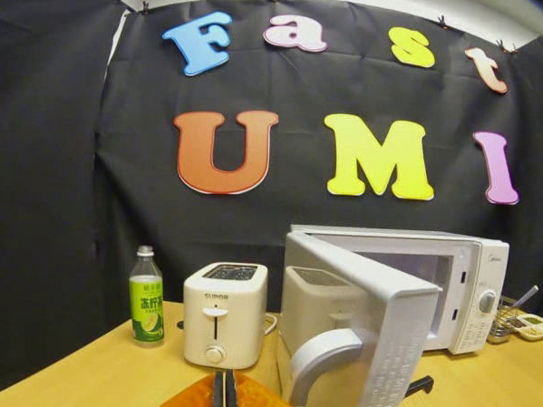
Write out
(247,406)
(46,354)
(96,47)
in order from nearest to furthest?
(247,406) → (46,354) → (96,47)

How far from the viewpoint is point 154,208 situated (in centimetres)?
80.8

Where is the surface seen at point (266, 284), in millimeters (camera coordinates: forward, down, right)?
(461, 151, -7)

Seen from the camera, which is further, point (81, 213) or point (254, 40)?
point (254, 40)

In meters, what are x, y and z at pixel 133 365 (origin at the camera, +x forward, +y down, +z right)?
(0.350, 0.286, -0.213)

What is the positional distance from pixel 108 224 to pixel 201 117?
0.48 meters

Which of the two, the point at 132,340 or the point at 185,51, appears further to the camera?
the point at 185,51

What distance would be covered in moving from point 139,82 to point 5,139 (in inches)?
19.83

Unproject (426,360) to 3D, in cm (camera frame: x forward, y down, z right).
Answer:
(39.4, 29.6, 29.3)

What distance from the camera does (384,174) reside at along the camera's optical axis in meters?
0.79

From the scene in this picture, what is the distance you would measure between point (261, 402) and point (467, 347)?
51.4 centimetres

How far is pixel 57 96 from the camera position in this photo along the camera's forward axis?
2.064ft

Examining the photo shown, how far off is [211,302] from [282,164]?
0.52 m

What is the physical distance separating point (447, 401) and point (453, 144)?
81.1 centimetres

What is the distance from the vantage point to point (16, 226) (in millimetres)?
516

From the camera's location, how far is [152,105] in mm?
843

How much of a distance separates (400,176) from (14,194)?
3.413ft

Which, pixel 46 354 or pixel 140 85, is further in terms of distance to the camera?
pixel 140 85

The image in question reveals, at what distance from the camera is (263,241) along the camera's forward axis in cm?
78.5

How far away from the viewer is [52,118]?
62.0 cm

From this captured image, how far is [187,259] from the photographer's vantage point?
0.79 metres

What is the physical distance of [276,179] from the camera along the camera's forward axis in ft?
2.63

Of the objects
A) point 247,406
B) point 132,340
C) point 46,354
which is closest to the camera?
point 247,406
